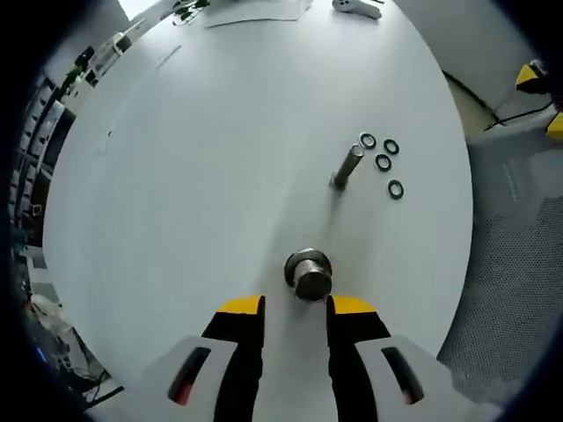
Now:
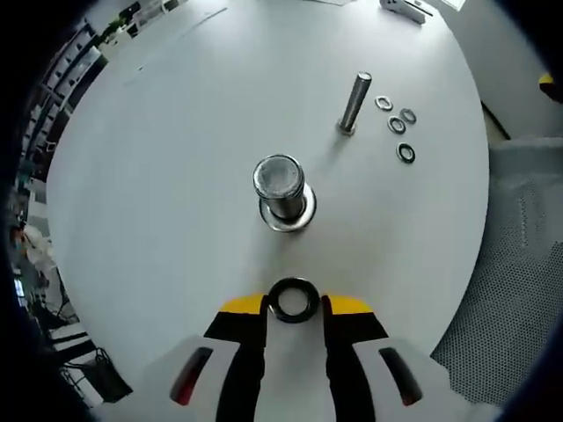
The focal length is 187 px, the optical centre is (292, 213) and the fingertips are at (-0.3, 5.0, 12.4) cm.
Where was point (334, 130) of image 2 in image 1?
[328, 188]
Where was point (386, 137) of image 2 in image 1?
[375, 177]
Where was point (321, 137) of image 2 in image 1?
[317, 200]
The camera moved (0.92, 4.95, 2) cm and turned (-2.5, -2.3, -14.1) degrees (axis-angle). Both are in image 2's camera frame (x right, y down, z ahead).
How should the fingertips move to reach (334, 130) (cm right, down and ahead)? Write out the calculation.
In image 1: (328, 188)
Lens distortion: too large to triangulate
Depth ≈ 14.2 cm
Right of the camera ≈ 3.5 cm
Down from the camera ≈ -6.9 cm
Offset = (right, down, depth) − fingertips = (3.5, -6.9, 14.2) − (-0.3, 5.0, 12.4) = (3.8, -11.9, 1.8) cm
Between the fingers? no
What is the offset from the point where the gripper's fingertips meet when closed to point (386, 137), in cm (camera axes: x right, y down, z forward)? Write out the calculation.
In image 1: (375, 177)
Lens distortion: too large to triangulate
Depth ≈ 14.1 cm
Right of the camera ≈ 8.4 cm
Down from the camera ≈ -6.8 cm
Offset = (right, down, depth) − fingertips = (8.4, -6.8, 14.1) − (-0.3, 5.0, 12.4) = (8.7, -11.8, 1.7) cm
Between the fingers? no
